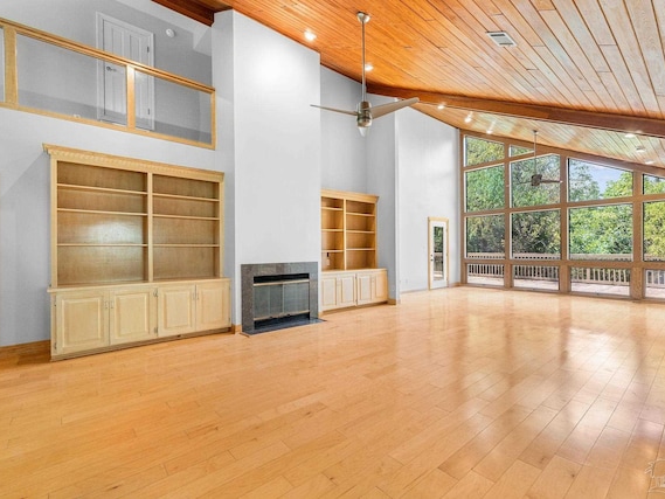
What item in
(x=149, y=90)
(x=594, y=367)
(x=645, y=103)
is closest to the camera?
(x=594, y=367)

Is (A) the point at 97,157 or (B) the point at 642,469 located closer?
(B) the point at 642,469

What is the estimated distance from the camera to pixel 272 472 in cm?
196

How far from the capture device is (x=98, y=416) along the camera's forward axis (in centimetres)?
267

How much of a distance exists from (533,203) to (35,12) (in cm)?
1103

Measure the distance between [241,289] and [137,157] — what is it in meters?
2.36

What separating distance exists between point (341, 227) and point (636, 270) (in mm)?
7070

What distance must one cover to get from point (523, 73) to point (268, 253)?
445cm

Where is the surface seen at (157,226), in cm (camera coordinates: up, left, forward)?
(35, 264, 522)

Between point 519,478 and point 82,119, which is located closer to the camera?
point 519,478

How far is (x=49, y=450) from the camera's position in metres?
2.21

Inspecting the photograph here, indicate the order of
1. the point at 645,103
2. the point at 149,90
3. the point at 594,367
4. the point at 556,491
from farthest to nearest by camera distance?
the point at 149,90, the point at 645,103, the point at 594,367, the point at 556,491

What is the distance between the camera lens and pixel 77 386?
3.27 meters

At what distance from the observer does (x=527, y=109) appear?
582cm

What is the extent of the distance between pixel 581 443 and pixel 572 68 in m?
3.89

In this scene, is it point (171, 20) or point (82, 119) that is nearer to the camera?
point (82, 119)

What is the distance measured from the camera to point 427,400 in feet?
9.40

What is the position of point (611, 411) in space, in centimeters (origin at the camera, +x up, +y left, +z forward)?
(-126, -217, 264)

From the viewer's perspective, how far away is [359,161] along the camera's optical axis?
320 inches

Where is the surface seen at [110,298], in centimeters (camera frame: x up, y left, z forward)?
(-61, 277, 432)

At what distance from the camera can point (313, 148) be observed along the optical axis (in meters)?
6.35

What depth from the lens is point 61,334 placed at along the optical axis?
4.00m

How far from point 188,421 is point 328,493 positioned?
1.32 metres
